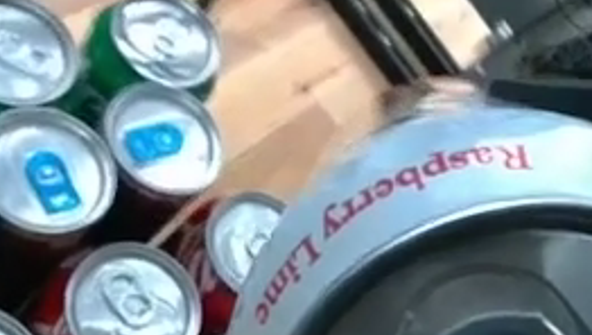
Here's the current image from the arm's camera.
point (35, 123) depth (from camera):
30 centimeters
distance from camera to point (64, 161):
30 centimeters
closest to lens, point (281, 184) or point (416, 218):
Point (416, 218)
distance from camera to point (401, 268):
7 centimeters
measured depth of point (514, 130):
8 centimeters
